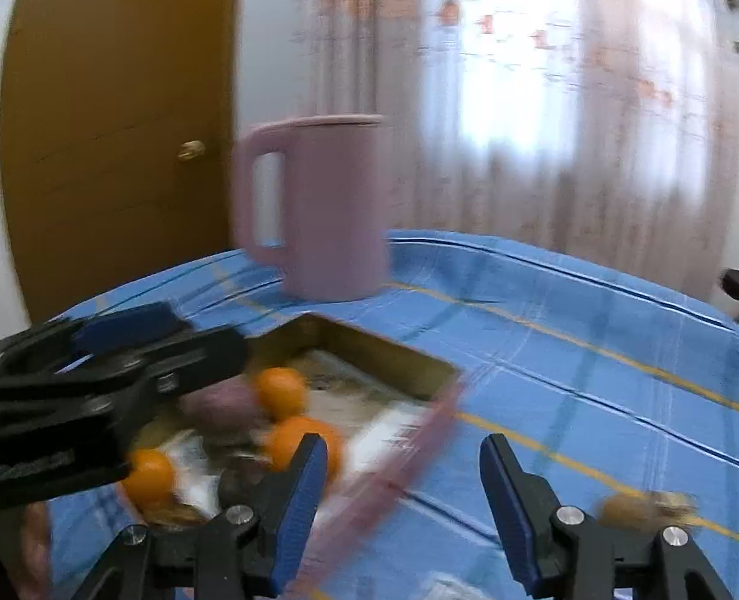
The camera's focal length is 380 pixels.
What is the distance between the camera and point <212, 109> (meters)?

About 0.919 meters.

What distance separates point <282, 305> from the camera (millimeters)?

About 431 millimeters.

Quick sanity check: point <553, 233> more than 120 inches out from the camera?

Nope.

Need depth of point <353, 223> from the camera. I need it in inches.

About 16.3 inches.

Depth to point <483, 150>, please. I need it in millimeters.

About 1106 millimeters.

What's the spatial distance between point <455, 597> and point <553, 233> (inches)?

About 54.8 inches.

